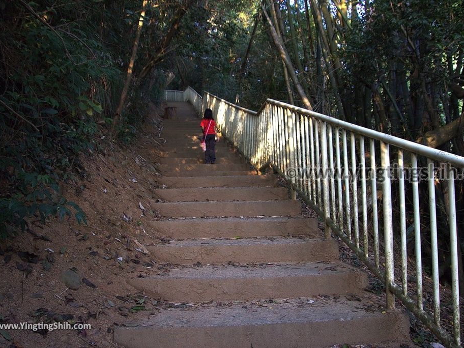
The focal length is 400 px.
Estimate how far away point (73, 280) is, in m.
2.633
